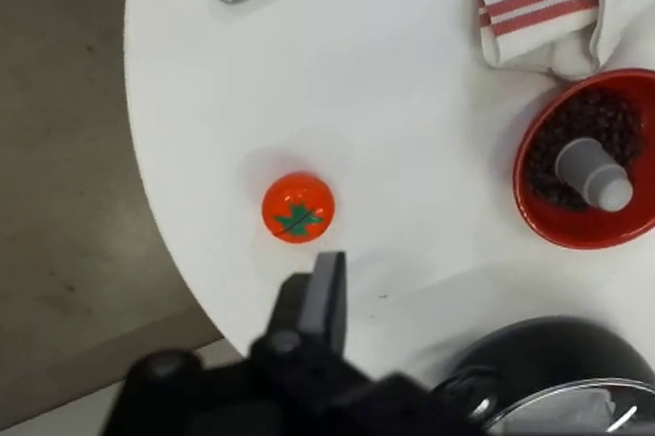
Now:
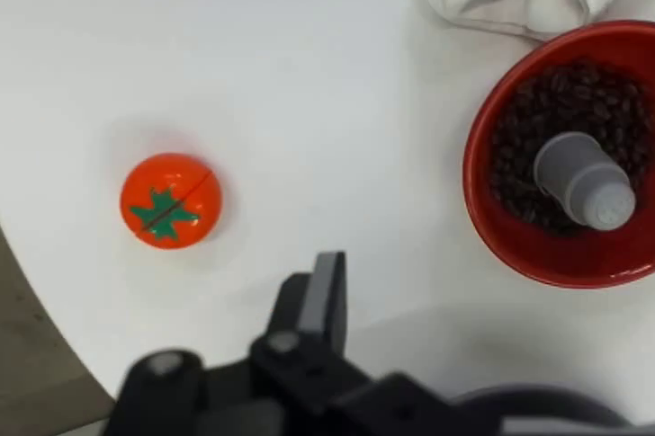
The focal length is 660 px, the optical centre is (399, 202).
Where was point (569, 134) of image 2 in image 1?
[580, 139]
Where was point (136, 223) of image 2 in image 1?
[277, 227]
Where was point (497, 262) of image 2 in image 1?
[531, 233]
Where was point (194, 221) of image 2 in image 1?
[318, 222]
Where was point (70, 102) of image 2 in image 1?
[220, 140]
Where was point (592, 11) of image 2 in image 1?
[601, 62]
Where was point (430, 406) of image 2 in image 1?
on the gripper
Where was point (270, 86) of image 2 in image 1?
[366, 120]
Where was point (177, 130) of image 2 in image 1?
[297, 155]
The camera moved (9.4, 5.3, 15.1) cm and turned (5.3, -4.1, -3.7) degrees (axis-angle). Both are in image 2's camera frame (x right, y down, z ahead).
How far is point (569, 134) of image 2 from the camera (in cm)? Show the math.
Match in image 1: (580, 139)
Lens distortion: small
Without the rotation = (580, 139) rotated by (-5.3, 4.1, 3.7) degrees = (633, 213)
Shift in y = 213 - 134 = 79 px
Pixels from centre = 213 - 202 = 11 px
Depth = (focal length · move down - pixels from centre · move ahead) / shift = (660 · 5.3 - 11 · 15.1) / 79 = (3498 - 166.1) / 79 = 3331.9 / 79 = 42.2 cm
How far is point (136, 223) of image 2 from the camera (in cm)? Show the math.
Match in image 1: (277, 227)
Lens distortion: small
Without the rotation = (277, 227) rotated by (-5.3, 4.1, 3.7) degrees = (321, 282)
Shift in x = 321 - 136 = 185 px
Pixels from centre = 321 - 399 = -78 px
Depth = (focal length · move right - pixels from centre · move ahead) / shift = (660 · 9.4 - (-78) · 15.1) / 185 = (6204 - (-1177.8)) / 185 = 7381.8 / 185 = 39.9 cm
